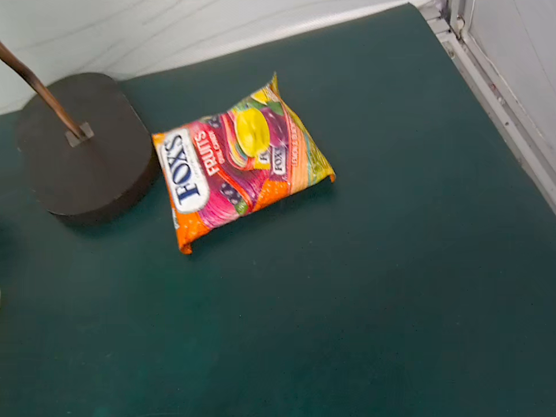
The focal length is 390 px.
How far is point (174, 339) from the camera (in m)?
0.317
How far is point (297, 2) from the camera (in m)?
0.485
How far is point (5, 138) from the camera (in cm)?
47.3
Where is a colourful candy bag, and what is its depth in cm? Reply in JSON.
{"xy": [241, 157], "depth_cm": 36.5}
